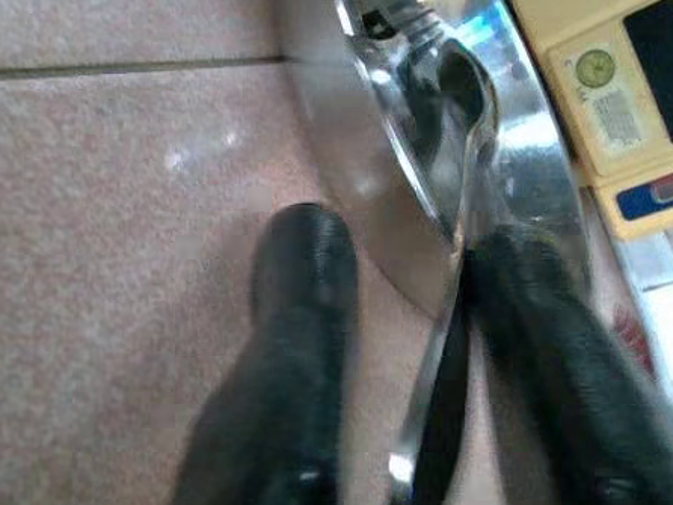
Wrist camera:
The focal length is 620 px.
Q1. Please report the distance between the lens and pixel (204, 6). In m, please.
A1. 0.124 metres

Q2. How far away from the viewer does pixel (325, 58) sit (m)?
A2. 0.125 metres

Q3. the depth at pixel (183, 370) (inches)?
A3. 3.6 inches

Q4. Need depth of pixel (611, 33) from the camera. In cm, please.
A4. 29.7 centimetres

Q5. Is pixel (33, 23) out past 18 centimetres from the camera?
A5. no

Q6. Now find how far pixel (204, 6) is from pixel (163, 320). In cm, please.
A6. 6.9 centimetres

